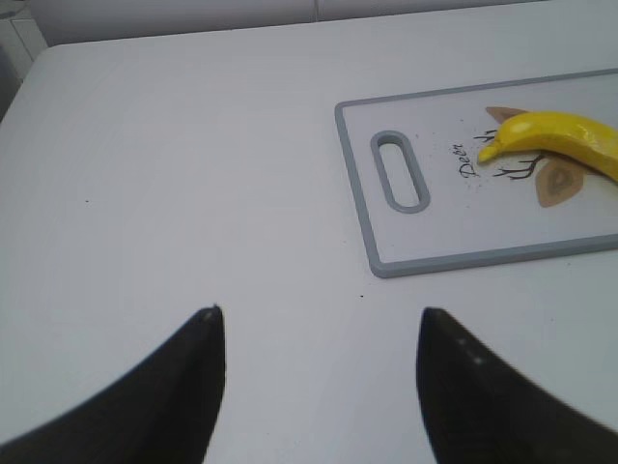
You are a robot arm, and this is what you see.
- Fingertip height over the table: 22.7 cm
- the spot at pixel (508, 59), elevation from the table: 0.0 cm
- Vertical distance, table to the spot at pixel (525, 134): 3.0 cm
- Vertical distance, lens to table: 34.0 cm
